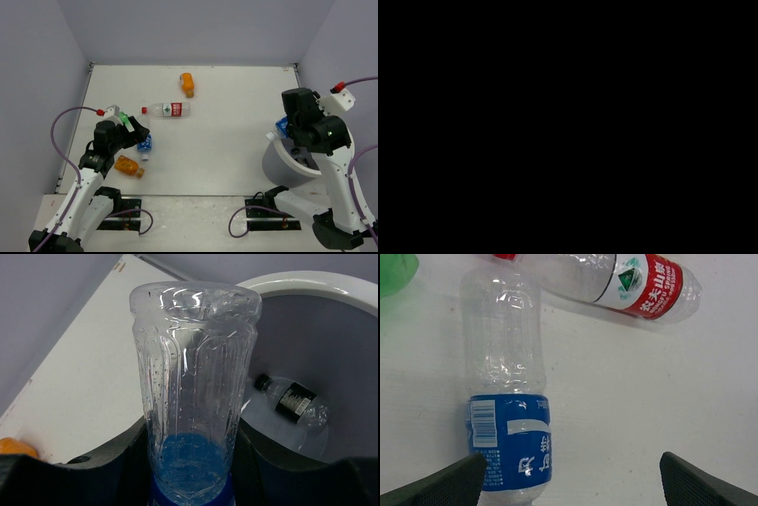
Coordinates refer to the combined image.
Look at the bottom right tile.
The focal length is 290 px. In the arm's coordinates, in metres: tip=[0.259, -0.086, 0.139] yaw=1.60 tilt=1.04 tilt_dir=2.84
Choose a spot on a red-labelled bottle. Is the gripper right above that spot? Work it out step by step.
Red-labelled bottle: pixel (619, 278)
Where the gripper would land: (523, 467)
Gap right in the image ≈ 0.083 m
Gap up in the image ≈ 0.171 m
Image right, in the arm's axes = (cos(yaw), sin(yaw)) = (cos(1.60), sin(1.60)) = (-0.029, 1.000)
Image up, in the arm's axes = (-sin(yaw), cos(yaw)) = (-1.000, -0.029)
Move = gap right · image right + gap up · image up = 0.083 · (-0.029, 1.000) + 0.171 · (-1.000, -0.029) = (-0.173, 0.078) m
Goal = tip + move = (0.259, -0.086) + (-0.173, 0.078) = (0.086, -0.008) m
Distance to move = √((-0.173)² + 0.078²) = 0.190 m
Lined up (within 0.02 m)? 0.190 ≥ 0.02, so no
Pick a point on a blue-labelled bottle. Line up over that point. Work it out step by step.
Blue-labelled bottle: pixel (508, 428)
Where the gripper would land: (523, 467)
Gap right in the image ≈ -0.012 m
Gap up in the image ≈ 0.026 m
Image right, in the arm's axes = (cos(yaw), sin(yaw)) = (cos(1.60), sin(1.60)) = (-0.029, 1.000)
Image up, in the arm's axes = (-sin(yaw), cos(yaw)) = (-1.000, -0.029)
Move = gap right · image right + gap up · image up = -0.012 · (-0.029, 1.000) + 0.026 · (-1.000, -0.029) = (-0.026, -0.013) m
Goal = tip + move = (0.259, -0.086) + (-0.026, -0.013) = (0.233, -0.099) m
Distance to move = √((-0.026)² + (-0.013)²) = 0.029 m
Lined up before the move (within 0.02 m)? 0.029 ≥ 0.02, so no
